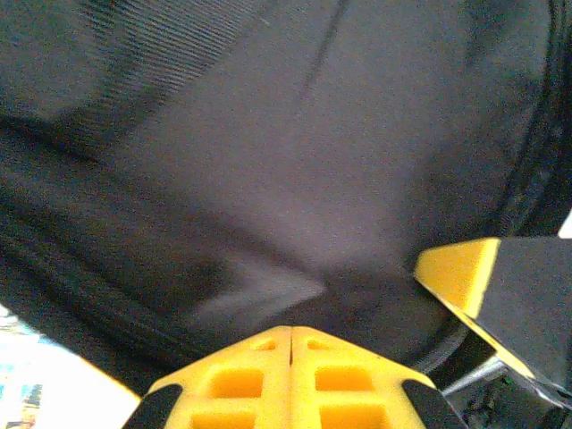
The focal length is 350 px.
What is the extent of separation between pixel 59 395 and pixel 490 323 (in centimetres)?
22.9

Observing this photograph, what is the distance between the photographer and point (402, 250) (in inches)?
7.22

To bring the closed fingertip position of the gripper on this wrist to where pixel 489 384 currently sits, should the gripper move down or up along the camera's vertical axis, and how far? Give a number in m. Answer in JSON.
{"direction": "down", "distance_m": 0.176}

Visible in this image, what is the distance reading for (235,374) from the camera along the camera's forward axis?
0.073 m

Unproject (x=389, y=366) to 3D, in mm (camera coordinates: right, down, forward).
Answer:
(20, 30, 70)

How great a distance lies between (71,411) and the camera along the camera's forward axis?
0.205 meters

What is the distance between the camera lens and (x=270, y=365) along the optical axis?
7.1 centimetres

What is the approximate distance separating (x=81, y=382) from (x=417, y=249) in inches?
8.19

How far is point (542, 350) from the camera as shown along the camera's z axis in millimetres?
130

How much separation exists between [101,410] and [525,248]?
248 millimetres

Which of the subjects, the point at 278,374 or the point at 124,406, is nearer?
the point at 278,374

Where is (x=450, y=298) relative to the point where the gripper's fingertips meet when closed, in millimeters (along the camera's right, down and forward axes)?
(68, 1, 54)

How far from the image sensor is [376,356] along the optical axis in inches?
2.92

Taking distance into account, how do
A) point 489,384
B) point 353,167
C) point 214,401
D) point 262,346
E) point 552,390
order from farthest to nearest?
point 489,384, point 353,167, point 552,390, point 262,346, point 214,401

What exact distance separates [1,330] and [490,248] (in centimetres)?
24.1

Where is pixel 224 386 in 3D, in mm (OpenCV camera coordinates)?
(-13, 36, 73)

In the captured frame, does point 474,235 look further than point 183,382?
Yes

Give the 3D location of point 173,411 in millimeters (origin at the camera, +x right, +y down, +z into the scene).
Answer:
(-18, 32, 56)

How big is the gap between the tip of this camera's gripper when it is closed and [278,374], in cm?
2.7

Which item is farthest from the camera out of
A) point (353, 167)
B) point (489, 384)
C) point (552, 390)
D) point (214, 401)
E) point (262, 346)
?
point (489, 384)

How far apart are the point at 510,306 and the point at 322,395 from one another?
11.2cm

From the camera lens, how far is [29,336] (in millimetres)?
188

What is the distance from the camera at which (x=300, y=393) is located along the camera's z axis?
61mm

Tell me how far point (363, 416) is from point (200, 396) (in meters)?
0.028

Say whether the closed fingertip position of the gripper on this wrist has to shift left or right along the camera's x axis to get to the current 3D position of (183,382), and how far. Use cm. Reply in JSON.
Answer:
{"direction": "left", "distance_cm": 2.1}

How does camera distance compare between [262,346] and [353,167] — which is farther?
[353,167]

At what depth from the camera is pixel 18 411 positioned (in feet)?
0.630
